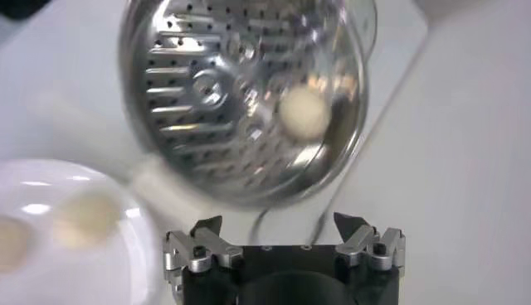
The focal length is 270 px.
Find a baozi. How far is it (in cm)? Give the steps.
Location: (302, 110)
Endpoints: (290, 90), (319, 136)
Apparent span = √((319 - 290)² + (136 - 90)²) = 54 px
Real span ≈ 7.3 cm
Depth = focal length · real span / apparent span = 270 · 7.3 / 54 = 36.5 cm
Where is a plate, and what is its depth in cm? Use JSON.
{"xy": [51, 179], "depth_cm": 38.6}
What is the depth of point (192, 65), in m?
0.340
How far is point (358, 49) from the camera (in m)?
0.360
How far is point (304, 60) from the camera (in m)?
0.405
